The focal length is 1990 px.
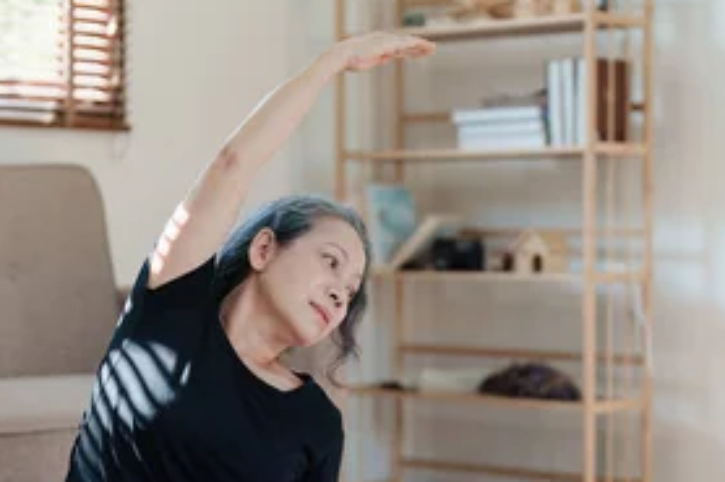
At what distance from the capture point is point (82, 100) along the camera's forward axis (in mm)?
5095

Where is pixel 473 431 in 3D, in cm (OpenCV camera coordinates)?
(30, 52, 545)

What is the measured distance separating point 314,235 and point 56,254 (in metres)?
2.03

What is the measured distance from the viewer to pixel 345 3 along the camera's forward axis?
5532 millimetres

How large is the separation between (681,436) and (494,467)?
0.55m

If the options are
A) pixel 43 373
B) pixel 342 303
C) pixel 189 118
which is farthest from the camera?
pixel 189 118

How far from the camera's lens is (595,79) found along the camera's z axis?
4781 mm

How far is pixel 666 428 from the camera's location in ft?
16.5

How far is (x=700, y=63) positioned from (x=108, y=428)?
2.64m

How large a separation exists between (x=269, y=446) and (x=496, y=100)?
2509 millimetres

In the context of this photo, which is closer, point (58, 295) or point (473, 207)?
point (58, 295)

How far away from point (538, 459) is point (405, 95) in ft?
3.68

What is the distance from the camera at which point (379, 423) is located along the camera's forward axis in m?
5.64

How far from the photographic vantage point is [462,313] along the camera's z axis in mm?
5507

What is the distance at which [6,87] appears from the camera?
4.90 m

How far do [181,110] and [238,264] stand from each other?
8.64 feet

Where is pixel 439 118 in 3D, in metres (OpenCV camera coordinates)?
(0.21, -0.33, 5.42)

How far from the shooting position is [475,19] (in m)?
5.08

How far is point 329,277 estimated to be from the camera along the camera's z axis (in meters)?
2.65

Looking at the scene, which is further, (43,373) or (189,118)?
(189,118)

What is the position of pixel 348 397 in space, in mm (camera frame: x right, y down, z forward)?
(-40, 434, 5521)

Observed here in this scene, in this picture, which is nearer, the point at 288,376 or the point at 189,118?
the point at 288,376

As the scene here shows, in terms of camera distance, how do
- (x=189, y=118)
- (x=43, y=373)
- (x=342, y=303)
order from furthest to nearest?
(x=189, y=118), (x=43, y=373), (x=342, y=303)
